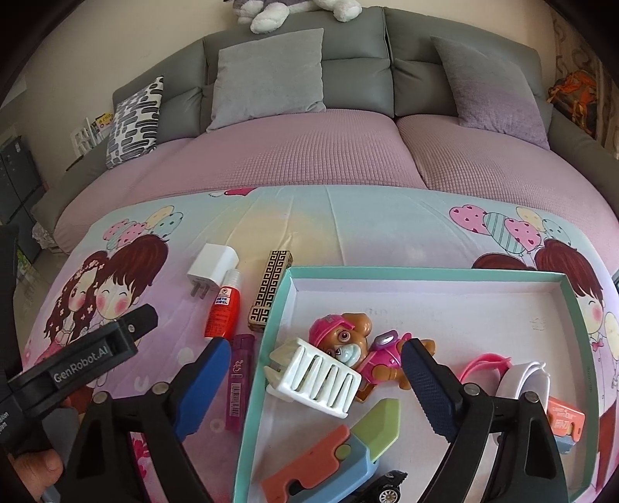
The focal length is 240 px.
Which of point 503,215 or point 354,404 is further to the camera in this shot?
point 503,215

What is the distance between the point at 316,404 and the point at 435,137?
1.966ft

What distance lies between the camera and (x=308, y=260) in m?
0.234

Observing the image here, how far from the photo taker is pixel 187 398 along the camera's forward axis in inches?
2.54

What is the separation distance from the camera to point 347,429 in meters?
0.120

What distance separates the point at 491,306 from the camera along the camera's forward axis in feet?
0.560

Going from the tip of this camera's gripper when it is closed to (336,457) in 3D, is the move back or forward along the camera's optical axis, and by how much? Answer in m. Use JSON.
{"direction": "back", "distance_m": 0.023}

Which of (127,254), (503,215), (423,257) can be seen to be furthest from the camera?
(127,254)

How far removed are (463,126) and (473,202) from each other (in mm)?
449

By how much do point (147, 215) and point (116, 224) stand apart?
0.313 ft

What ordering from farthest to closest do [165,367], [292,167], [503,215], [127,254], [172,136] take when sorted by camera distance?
1. [172,136]
2. [292,167]
3. [127,254]
4. [503,215]
5. [165,367]

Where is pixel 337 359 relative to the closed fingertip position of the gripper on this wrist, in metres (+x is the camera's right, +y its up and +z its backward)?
(0.013, -0.016, -0.008)

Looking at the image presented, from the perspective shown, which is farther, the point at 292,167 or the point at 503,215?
the point at 292,167

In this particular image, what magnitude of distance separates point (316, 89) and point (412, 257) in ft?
2.215

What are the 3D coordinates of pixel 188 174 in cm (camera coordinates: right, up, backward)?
(-28.4, 22.4, -45.2)

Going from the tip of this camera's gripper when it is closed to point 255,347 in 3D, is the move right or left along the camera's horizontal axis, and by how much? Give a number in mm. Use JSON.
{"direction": "left", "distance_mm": 49}

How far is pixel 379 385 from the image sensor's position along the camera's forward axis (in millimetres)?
151

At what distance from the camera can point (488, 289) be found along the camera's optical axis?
0.576 ft

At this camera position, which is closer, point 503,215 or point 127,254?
point 503,215

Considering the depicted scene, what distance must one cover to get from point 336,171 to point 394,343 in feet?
1.013

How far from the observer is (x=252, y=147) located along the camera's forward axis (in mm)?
469

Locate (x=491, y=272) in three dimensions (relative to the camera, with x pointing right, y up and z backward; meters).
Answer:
(0.154, 0.000, -0.165)

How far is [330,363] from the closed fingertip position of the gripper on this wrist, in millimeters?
16

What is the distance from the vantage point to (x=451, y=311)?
176mm

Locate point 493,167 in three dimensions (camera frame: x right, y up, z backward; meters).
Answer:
(0.350, 0.206, -0.332)

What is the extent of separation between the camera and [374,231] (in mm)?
248

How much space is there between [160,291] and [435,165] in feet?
1.626
